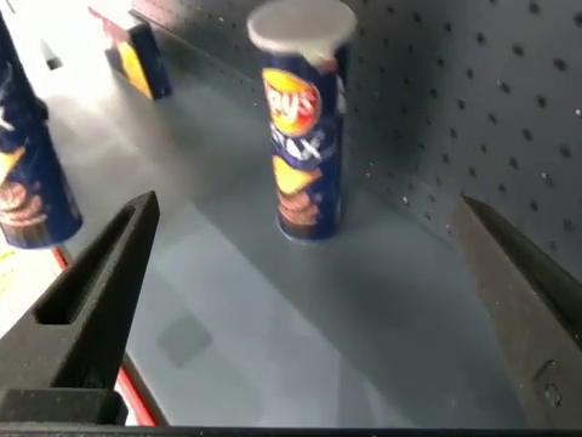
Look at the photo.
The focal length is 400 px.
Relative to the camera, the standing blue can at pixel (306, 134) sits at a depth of 28.2 centimeters.
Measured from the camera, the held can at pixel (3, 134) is 25.2 centimeters away.
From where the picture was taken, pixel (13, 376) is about 6.5 centimeters away.
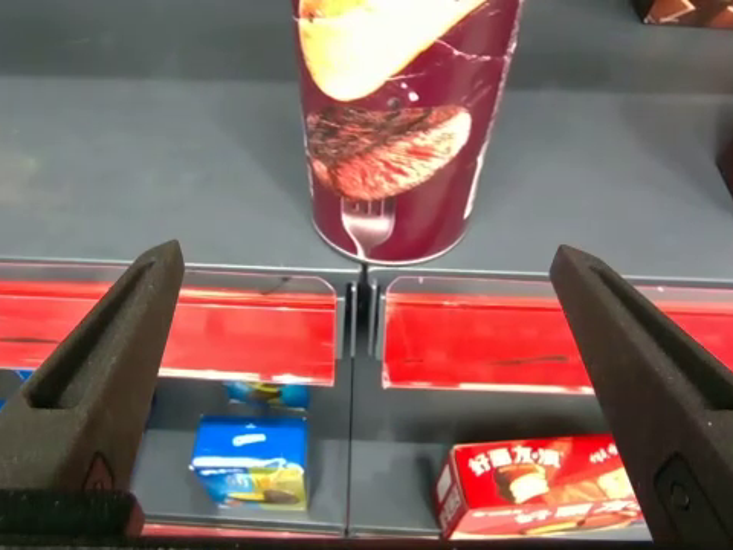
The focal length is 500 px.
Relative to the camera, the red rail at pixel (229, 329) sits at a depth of 20.8 centimeters.
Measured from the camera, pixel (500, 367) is 21.3 centimeters away.
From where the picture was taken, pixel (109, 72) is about 27.6 centimeters away.
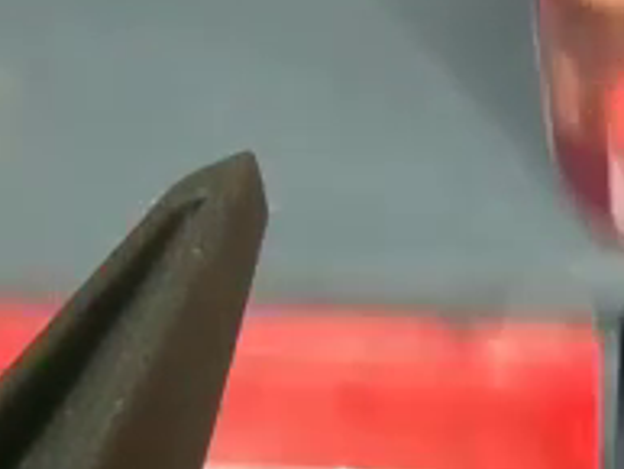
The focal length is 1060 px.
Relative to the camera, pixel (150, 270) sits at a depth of 11.0 centimeters.
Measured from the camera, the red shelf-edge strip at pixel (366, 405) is 22.4 centimeters away.
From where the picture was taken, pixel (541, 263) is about 21.1 centimeters away.
